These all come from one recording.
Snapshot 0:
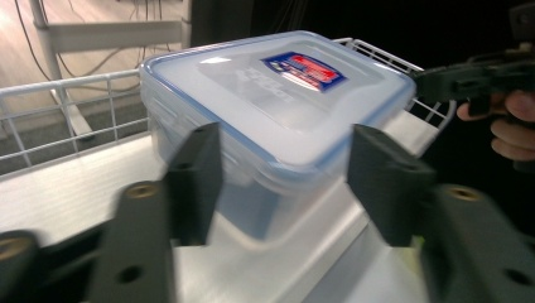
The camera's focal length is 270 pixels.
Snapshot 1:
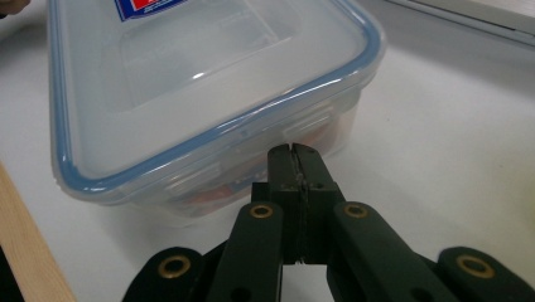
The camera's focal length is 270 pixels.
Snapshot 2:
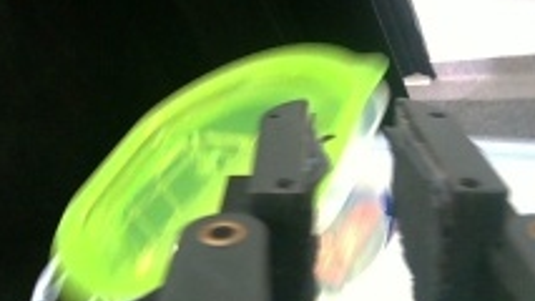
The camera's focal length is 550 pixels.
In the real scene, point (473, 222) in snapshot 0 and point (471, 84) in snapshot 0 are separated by 0.188 metres, point to point.
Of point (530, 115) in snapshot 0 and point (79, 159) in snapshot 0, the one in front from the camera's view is point (530, 115) in snapshot 0.
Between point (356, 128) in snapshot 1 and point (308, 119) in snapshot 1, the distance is 0.064 metres.
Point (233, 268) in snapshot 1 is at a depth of 0.053 metres.
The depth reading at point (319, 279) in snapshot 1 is 0.125 metres.
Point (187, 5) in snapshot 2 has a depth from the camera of 1.371 metres.
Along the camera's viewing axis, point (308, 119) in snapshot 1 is 0.103 metres out.
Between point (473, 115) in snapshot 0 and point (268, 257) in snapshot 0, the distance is 0.279 metres.
